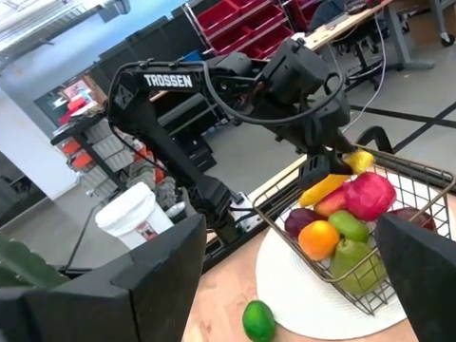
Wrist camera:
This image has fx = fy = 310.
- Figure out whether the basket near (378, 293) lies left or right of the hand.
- right
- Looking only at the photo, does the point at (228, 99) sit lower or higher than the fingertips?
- higher
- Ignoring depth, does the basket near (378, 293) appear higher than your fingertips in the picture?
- nope
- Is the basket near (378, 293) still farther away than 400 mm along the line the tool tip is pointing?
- nope
